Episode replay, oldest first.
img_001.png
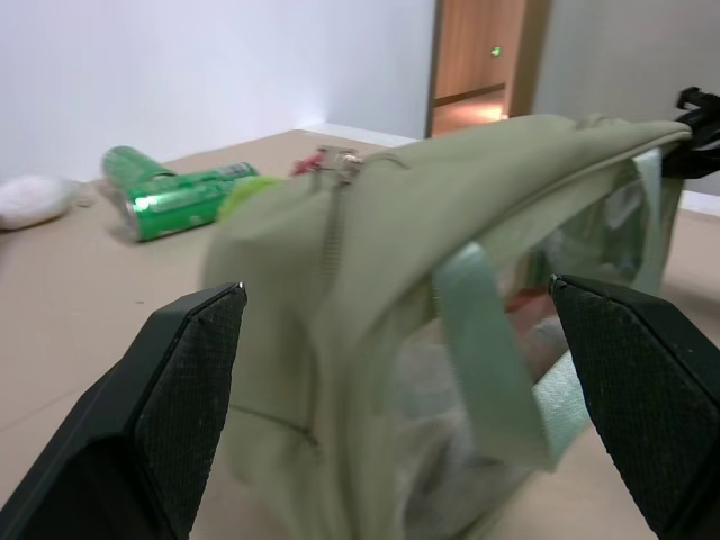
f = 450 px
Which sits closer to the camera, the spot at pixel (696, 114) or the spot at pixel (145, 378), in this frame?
The nearer one is the spot at pixel (145, 378).
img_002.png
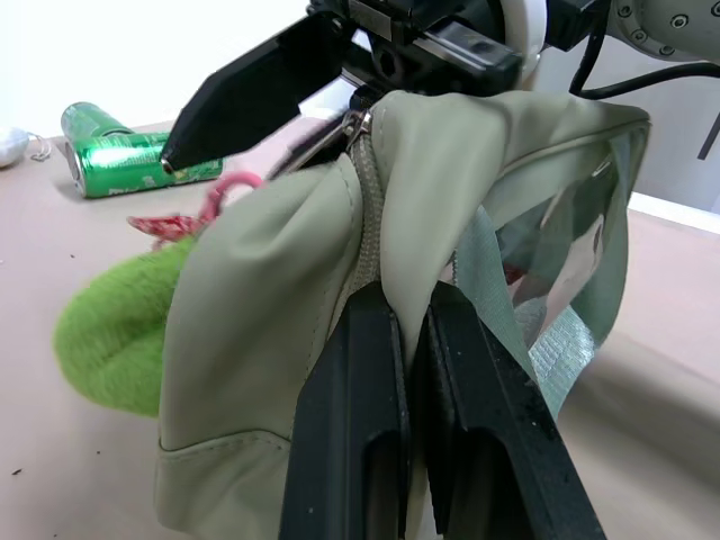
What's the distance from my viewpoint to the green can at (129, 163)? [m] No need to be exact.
0.41m, roughly.
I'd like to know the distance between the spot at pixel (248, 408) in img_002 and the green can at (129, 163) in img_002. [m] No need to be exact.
I'd say 0.39m.
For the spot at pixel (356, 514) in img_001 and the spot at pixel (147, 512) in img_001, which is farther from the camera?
The spot at pixel (356, 514) in img_001 is deeper.
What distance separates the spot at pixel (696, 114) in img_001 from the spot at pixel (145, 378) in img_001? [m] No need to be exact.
0.33m or so.
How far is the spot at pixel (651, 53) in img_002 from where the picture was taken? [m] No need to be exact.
Around 0.19m.
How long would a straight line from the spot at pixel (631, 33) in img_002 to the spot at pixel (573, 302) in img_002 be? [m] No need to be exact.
About 0.12m, straight-line.
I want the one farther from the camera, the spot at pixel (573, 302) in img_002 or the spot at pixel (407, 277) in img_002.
The spot at pixel (573, 302) in img_002 is more distant.
